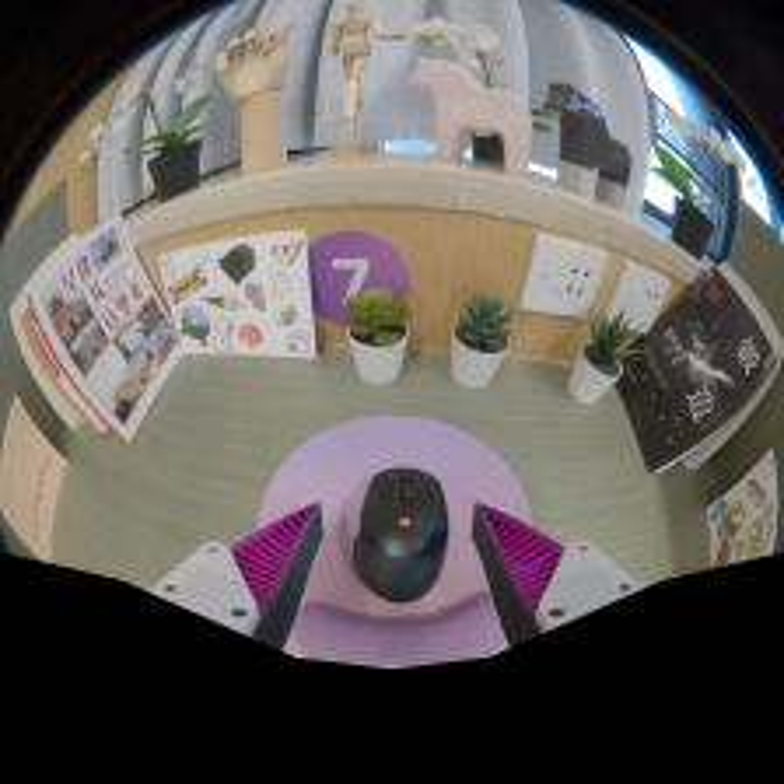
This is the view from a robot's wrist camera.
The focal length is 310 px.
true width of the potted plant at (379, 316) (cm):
5.5
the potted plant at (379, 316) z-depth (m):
0.281
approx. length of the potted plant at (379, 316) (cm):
9.9
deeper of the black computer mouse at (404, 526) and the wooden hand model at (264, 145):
wooden hand model
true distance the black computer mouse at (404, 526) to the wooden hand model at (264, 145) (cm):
39.5
